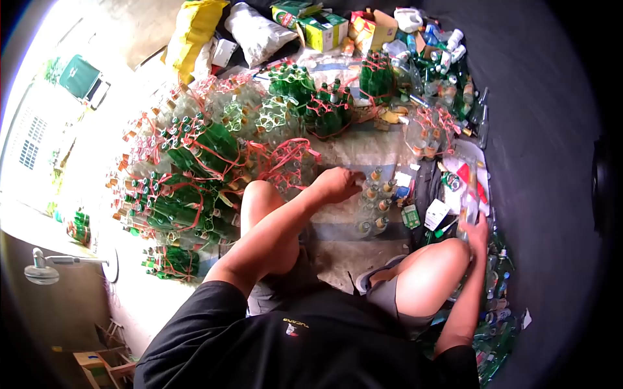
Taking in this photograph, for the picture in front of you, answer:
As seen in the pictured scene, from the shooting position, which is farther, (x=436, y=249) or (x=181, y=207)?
(x=181, y=207)

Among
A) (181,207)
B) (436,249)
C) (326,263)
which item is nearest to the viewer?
(436,249)

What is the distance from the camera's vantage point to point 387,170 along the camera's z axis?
0.94 meters

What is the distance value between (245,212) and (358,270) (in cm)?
61.1

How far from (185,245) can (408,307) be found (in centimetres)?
94.5

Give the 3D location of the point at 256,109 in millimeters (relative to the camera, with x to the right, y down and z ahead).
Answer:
(-278, -460, 1103)

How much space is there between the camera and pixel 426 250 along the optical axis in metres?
0.44

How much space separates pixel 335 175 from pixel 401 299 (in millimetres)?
344

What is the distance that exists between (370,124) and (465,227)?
0.73 meters

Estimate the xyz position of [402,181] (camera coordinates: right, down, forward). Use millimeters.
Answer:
(492, -23, 908)

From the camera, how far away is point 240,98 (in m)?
1.06

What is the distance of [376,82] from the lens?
36.00 inches

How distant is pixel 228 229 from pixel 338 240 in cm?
50.1

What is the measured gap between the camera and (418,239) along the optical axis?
81.1 cm

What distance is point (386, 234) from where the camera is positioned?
2.768 ft

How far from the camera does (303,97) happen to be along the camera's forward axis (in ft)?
3.28

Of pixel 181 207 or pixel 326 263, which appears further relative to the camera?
pixel 326 263

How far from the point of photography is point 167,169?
0.66 metres

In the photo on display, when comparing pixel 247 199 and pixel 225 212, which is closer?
pixel 247 199

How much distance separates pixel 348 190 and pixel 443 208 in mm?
667

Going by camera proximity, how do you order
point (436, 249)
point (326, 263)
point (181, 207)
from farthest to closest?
point (326, 263) → point (181, 207) → point (436, 249)

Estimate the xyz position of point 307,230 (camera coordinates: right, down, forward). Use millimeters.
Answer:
(20, 190, 857)

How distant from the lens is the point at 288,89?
0.97 metres
